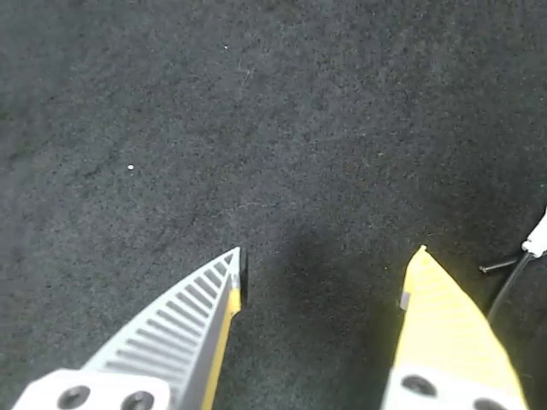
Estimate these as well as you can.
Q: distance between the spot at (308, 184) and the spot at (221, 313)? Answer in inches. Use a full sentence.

The distance from the spot at (308, 184) to the spot at (221, 313) is 2.9 in.

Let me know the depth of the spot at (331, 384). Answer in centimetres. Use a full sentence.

The z-distance from the camera to the spot at (331, 384) is 16.1 cm.

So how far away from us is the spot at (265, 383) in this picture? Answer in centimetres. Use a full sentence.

The spot at (265, 383) has a depth from the camera of 16.0 cm.

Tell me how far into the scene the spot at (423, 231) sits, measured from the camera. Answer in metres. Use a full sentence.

Seen from the camera, the spot at (423, 231) lies at a depth of 0.163 m.

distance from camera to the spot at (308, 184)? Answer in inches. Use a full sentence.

The spot at (308, 184) has a depth from the camera of 6.3 in.

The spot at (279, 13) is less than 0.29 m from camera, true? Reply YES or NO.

YES

